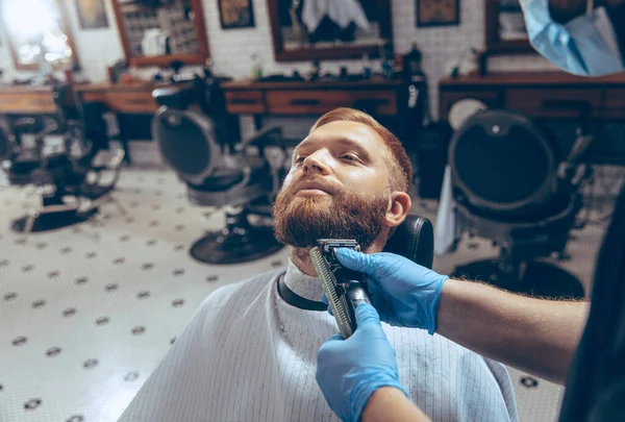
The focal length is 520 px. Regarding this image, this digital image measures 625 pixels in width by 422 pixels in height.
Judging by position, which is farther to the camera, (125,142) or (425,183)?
(125,142)

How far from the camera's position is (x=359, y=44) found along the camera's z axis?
4125 mm

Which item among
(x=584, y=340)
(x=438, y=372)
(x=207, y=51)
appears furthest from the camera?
(x=207, y=51)

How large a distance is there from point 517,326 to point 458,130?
1.47m

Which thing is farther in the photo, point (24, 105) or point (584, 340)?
point (24, 105)

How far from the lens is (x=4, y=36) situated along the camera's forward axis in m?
6.14

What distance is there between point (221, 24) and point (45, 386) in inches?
136

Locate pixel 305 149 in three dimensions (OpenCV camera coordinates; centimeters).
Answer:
(-2, -16, 135)

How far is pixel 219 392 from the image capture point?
1.25 metres

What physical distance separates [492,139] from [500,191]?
0.23 meters

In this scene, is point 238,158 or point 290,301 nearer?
point 290,301

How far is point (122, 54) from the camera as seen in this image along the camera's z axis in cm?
541

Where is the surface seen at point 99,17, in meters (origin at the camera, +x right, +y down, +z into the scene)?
(-2.19, -1.99, 5.36)

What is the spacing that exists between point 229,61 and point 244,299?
379cm

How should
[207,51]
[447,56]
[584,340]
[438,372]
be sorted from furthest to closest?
1. [207,51]
2. [447,56]
3. [438,372]
4. [584,340]

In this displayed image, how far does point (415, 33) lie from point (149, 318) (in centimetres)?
277

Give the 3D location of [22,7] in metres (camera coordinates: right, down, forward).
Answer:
(-3.26, -2.28, 5.85)

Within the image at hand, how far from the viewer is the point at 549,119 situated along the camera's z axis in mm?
3166

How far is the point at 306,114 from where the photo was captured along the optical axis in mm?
4406

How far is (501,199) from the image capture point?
7.32 feet

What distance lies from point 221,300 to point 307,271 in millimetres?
310

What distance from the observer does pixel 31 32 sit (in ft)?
19.3

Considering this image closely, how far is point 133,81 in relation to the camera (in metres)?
5.12
